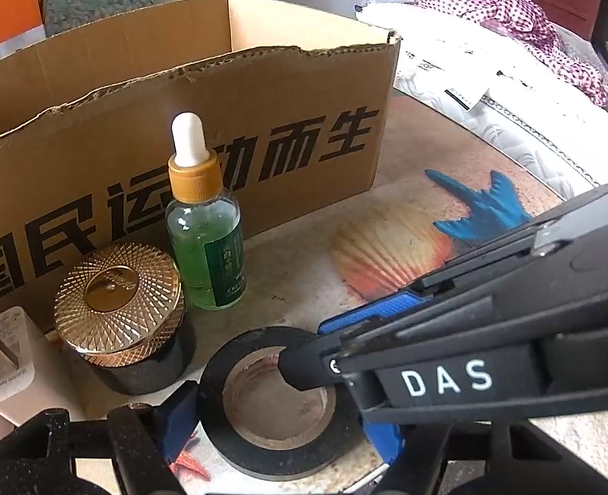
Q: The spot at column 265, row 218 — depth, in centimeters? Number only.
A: 23.1
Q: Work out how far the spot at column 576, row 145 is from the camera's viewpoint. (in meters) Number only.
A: 0.391
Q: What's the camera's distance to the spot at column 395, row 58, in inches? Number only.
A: 7.9
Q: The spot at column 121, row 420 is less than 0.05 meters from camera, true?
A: No
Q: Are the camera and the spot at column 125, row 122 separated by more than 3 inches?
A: Yes
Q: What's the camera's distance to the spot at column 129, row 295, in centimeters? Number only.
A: 14.5
